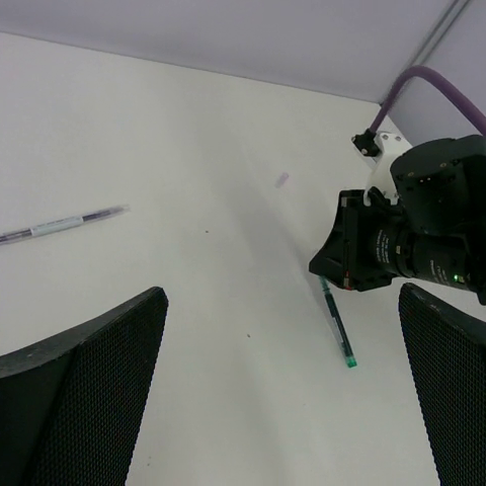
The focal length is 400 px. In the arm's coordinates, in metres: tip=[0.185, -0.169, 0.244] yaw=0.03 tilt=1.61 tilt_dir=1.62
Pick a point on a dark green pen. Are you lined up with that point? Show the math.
Dark green pen: pixel (342, 338)
Spot straight below the gripper: (152, 454)
Offset right in the picture ~ 0.184 m
Offset up in the picture ~ 0.140 m
Picture right, in the arm's axes = (cos(yaw), sin(yaw)) = (cos(0.03), sin(0.03)) = (1.000, 0.030)
Picture up, in the arm's axes = (-sin(yaw), cos(yaw)) = (-0.030, 1.000)
Move = offset right * picture right + offset up * picture up = 0.184 * (1.000, 0.030) + 0.140 * (-0.030, 1.000) = (0.180, 0.146) m
New position = tip + move = (0.185, -0.169) + (0.180, 0.146) = (0.365, -0.023) m
Distance to move = sqrt(0.180**2 + 0.146**2) = 0.232 m
Lined up (within 0.02 m)? 0.232 >= 0.02, so no
